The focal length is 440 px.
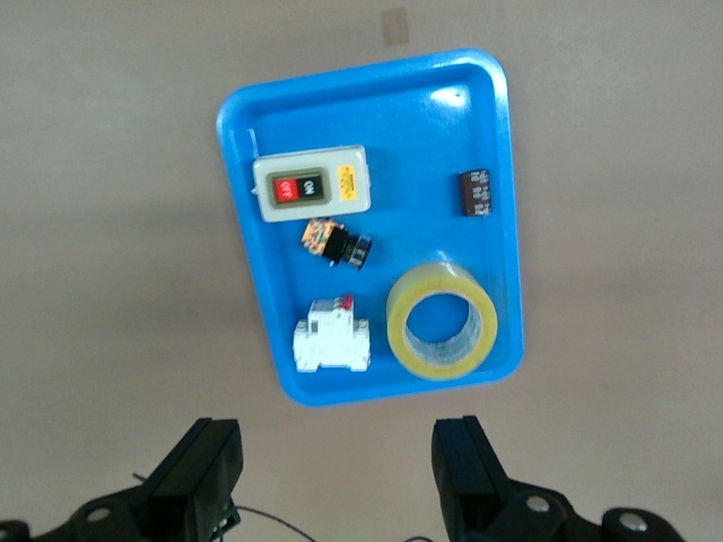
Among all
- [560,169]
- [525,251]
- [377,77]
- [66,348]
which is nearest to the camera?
[377,77]

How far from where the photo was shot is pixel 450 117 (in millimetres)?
416

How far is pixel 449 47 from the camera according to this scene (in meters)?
0.398

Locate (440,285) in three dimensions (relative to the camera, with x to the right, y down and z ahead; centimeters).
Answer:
(7.2, 0.9, 42.5)

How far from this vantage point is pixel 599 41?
1.301ft

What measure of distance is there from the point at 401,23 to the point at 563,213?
24.3cm

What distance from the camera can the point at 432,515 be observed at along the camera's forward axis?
572 mm

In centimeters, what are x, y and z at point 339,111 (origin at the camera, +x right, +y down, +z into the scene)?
(-2.4, -15.6, 41.5)

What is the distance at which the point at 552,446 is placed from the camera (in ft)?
1.765

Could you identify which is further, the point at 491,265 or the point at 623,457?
the point at 623,457

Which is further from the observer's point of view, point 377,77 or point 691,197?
point 691,197

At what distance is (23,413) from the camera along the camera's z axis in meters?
0.520

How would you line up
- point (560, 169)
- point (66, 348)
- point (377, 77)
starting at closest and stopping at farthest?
point (377, 77), point (560, 169), point (66, 348)

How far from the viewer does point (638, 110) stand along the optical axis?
415 millimetres

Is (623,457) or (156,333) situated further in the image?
(623,457)

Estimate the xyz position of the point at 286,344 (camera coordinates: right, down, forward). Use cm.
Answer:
(-8.4, 7.3, 46.6)

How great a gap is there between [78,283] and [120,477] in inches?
10.23

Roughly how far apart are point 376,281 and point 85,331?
331 mm

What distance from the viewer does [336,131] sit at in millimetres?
420

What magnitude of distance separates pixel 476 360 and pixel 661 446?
296mm

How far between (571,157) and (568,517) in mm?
400

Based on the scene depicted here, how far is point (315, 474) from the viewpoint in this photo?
55.1 centimetres

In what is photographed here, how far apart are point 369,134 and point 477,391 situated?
314 mm
